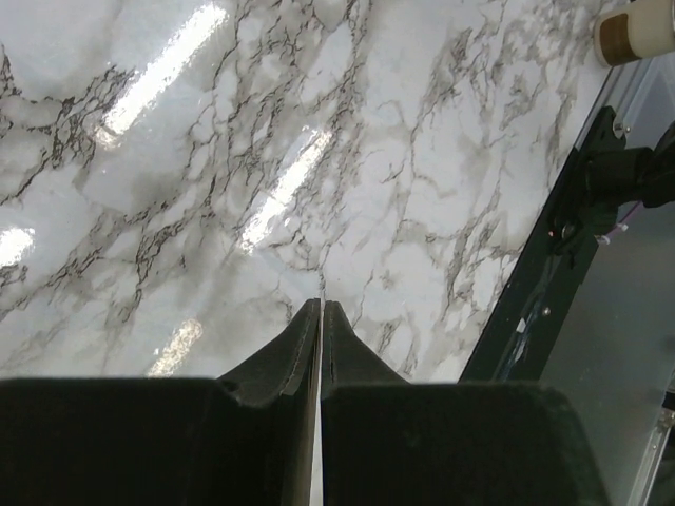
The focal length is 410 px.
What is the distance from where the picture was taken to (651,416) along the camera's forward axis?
2.269 feet

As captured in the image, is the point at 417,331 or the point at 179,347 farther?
the point at 417,331

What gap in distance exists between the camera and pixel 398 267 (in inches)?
14.09

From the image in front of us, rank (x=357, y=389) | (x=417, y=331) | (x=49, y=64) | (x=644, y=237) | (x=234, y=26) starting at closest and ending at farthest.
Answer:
(x=357, y=389) → (x=49, y=64) → (x=234, y=26) → (x=417, y=331) → (x=644, y=237)

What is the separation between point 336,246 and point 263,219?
6.4 centimetres

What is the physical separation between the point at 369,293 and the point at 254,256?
10.6 cm

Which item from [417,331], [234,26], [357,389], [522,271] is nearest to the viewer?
[357,389]

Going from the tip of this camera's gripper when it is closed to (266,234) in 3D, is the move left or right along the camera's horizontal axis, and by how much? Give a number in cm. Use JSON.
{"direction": "left", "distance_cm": 4.5}

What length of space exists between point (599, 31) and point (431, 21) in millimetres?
289

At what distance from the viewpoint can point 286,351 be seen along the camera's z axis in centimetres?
9.5

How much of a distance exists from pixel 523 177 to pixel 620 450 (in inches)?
19.30

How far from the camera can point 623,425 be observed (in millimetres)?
633

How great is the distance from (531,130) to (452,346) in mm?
252

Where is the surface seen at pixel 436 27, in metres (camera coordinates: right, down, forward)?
(0.085, -0.204, 0.362)

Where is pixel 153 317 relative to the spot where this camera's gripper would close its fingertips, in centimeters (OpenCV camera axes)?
(-10.8, 1.8, 10.2)

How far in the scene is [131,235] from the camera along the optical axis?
0.241 metres

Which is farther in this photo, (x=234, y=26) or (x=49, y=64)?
(x=234, y=26)

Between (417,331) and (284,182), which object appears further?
(417,331)

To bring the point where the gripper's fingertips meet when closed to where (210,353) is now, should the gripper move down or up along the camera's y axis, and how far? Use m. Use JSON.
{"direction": "down", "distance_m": 0.044}

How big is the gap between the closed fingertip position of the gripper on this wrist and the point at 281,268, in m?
0.151

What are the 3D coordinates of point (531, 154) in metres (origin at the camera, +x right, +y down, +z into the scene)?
(0.211, -0.115, 0.454)

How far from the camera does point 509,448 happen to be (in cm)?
3.1

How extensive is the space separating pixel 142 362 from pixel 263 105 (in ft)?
0.598

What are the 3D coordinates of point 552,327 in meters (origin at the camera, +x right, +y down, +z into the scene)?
(0.257, 0.084, 0.498)

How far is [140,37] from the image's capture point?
0.236 m

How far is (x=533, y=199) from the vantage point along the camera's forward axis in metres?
0.461

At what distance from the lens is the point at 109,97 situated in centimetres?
22.9
